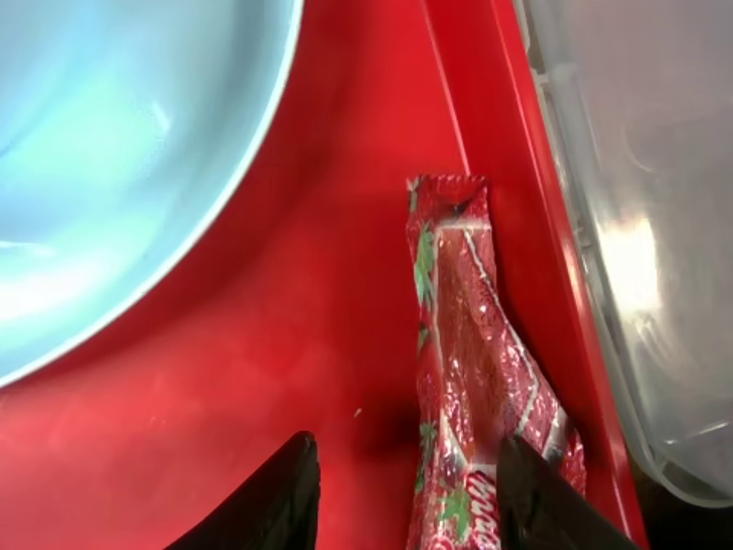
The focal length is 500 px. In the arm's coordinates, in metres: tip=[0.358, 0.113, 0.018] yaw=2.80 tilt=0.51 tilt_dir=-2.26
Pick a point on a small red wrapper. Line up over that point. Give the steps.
Small red wrapper: pixel (468, 352)
Where the gripper would land: (386, 420)
Error right in the image ≈ 0.017 m
Error up in the image ≈ 0.018 m
Image right, in the arm's axes = (cos(yaw), sin(yaw)) = (cos(2.80), sin(2.80)) = (-0.942, 0.335)
Image up, in the arm's axes = (-sin(yaw), cos(yaw)) = (-0.335, -0.942)
Move = error right * image right + error up * image up = 0.017 * (-0.942, 0.335) + 0.018 * (-0.335, -0.942) = (-0.022, -0.011) m
Target = tip + move = (0.358, 0.113) + (-0.022, -0.011) = (0.336, 0.102) m
Distance to move = sqrt((-0.022)^2 + (-0.011)^2) = 0.025 m
Lined up before moving (within 0.02 m)? 0.025 >= 0.02, so no
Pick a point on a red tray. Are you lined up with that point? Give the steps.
Red tray: pixel (336, 306)
Where the gripper would land: (386, 420)
Error right in the image ≈ -0.013 m
Error up in the image ≈ 0.027 m
Image right, in the arm's axes = (cos(yaw), sin(yaw)) = (cos(2.80), sin(2.80)) = (-0.942, 0.335)
Image up, in the arm's axes = (-sin(yaw), cos(yaw)) = (-0.335, -0.942)
Move = error right * image right + error up * image up = -0.013 * (-0.942, 0.335) + 0.027 * (-0.335, -0.942) = (0.003, -0.030) m
Target = tip + move = (0.358, 0.113) + (0.003, -0.030) = (0.361, 0.083) m
Distance to move = sqrt(0.003^2 + (-0.030)^2) = 0.030 m
Lined up (within 0.02 m)? 0.030 >= 0.02, so no
